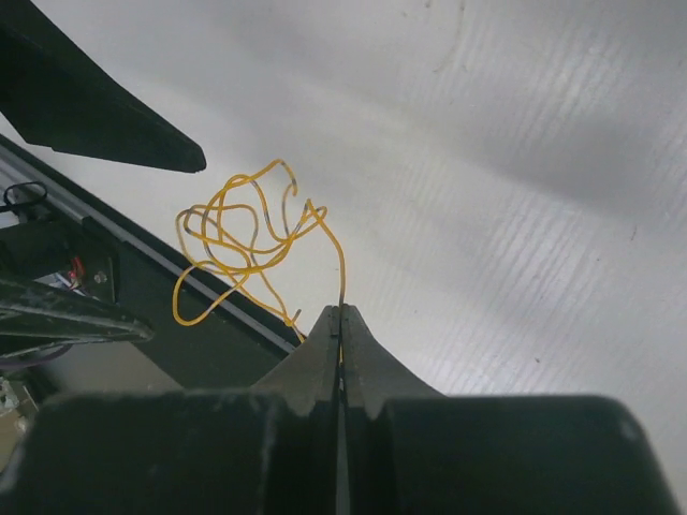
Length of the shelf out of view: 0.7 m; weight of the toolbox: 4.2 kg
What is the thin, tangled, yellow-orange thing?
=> It is a piece of string or thin cord, bunched up in loose loops.
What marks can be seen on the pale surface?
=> It has faint parallel lines and some small dark specks and smudges.
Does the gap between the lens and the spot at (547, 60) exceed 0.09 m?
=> Yep.
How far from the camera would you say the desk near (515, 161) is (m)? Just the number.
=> 0.199
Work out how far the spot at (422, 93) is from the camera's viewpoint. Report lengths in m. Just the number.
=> 0.212
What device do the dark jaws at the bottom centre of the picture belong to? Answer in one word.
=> Gripper
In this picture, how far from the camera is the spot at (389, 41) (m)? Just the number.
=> 0.211
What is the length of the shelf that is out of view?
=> 0.7 m
